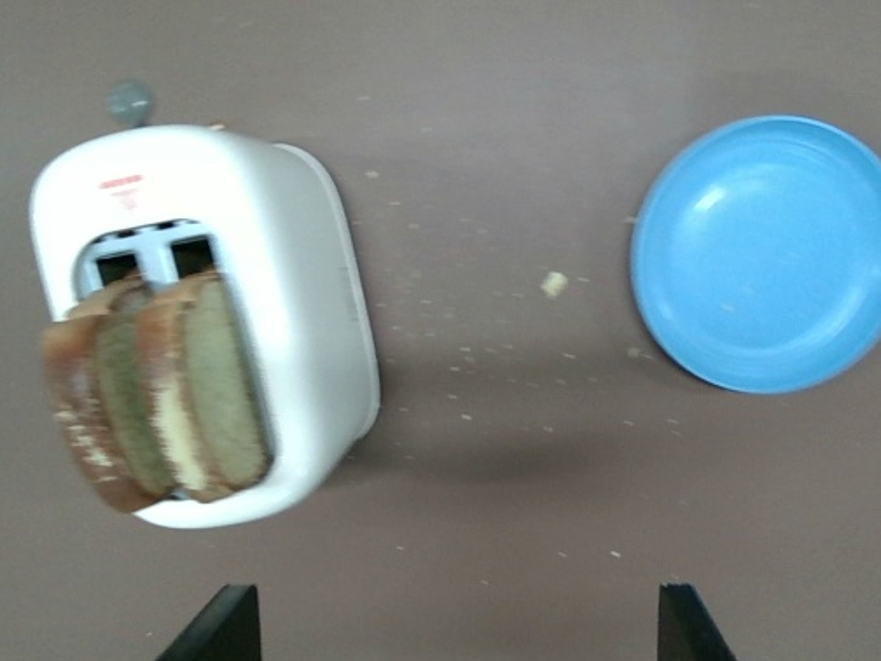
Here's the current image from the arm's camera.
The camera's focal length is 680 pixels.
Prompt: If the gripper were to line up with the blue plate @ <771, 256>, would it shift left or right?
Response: right

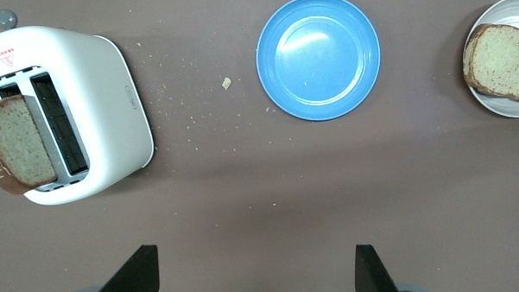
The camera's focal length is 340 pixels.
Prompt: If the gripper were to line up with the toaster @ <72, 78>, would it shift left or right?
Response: left

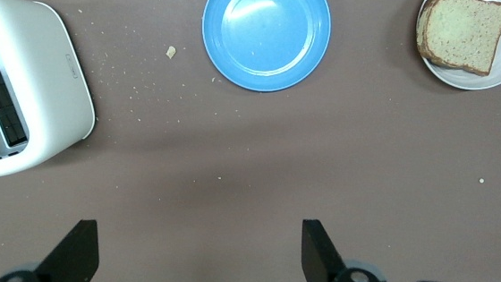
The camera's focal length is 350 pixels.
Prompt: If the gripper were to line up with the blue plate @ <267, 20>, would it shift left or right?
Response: right

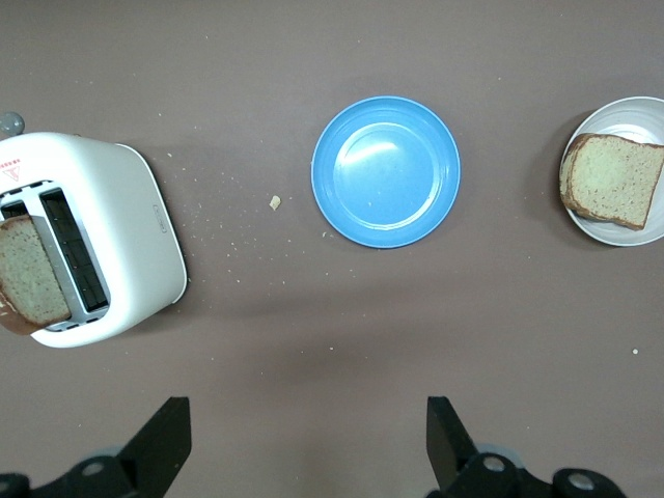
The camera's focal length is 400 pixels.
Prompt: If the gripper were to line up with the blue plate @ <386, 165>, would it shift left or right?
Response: right

